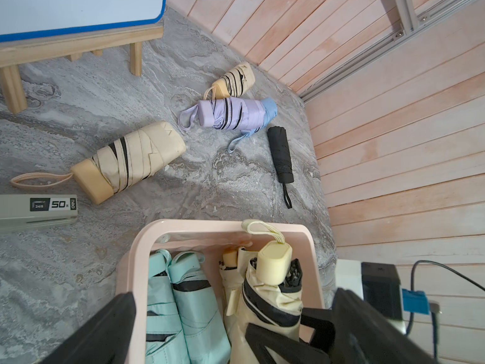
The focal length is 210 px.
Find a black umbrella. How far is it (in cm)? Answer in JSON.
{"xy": [276, 133], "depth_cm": 58.9}
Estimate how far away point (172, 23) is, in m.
0.467
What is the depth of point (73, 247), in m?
0.256
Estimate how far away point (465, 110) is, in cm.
55.7
